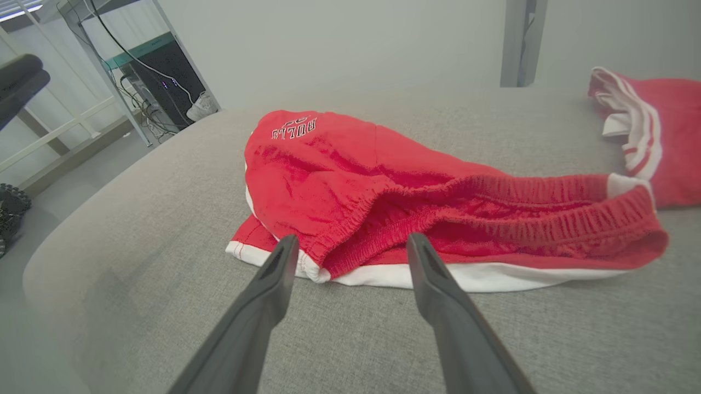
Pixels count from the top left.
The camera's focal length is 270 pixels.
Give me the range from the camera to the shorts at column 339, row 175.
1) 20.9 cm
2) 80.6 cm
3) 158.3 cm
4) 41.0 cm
1
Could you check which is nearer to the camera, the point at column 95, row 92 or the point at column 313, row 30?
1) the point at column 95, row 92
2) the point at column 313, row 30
2
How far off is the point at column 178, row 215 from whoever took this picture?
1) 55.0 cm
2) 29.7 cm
2
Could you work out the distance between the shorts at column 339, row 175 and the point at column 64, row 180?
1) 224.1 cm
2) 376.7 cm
1
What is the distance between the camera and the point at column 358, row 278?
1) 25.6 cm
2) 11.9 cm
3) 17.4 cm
3
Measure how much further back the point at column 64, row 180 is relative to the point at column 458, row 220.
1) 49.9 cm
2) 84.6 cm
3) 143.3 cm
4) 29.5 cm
3
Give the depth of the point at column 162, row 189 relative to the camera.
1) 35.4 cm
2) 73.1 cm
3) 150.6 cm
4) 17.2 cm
1
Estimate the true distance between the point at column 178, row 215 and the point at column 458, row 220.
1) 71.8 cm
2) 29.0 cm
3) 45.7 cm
2
